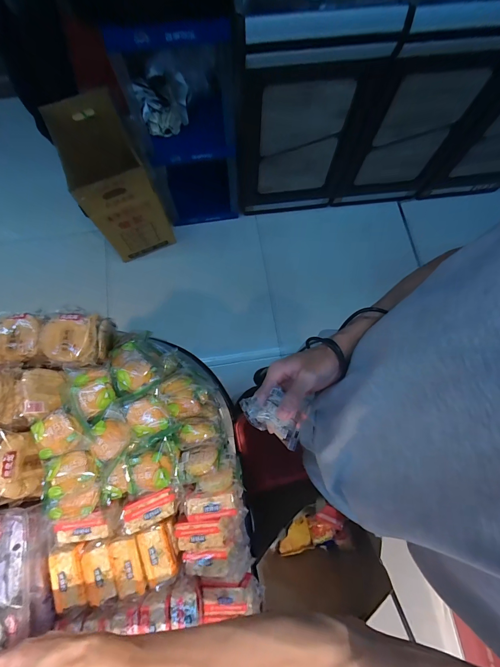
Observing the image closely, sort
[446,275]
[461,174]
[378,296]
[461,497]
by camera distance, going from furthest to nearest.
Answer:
[378,296], [461,174], [446,275], [461,497]

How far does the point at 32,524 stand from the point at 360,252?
5.761 ft

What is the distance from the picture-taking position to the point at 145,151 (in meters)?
1.270

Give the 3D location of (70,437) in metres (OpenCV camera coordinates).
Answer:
(-0.234, 0.135, 0.394)

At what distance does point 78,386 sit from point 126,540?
229 millimetres

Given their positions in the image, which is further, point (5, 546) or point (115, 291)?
point (115, 291)

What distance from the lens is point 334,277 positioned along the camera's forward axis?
1840mm

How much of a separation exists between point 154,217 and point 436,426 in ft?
4.605

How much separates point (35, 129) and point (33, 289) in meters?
0.974

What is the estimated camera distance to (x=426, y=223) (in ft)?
5.338

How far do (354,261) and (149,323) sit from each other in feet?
4.218

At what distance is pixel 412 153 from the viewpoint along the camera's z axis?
49.26 inches

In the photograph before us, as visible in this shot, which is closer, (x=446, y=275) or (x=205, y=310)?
(x=446, y=275)

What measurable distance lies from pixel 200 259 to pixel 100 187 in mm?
666

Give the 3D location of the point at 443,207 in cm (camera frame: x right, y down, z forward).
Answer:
(100.7, -65.8, 158.0)

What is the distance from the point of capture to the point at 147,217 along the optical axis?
1.349 meters

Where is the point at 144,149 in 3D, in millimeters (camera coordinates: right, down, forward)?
(-440, -769, 1266)

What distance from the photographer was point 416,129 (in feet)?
3.729

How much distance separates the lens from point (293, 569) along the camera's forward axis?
74.9 cm

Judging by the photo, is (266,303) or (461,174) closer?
(461,174)

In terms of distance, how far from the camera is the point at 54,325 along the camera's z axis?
46.5 cm

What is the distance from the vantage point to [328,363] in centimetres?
38.9

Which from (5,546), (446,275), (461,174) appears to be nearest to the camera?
(446,275)
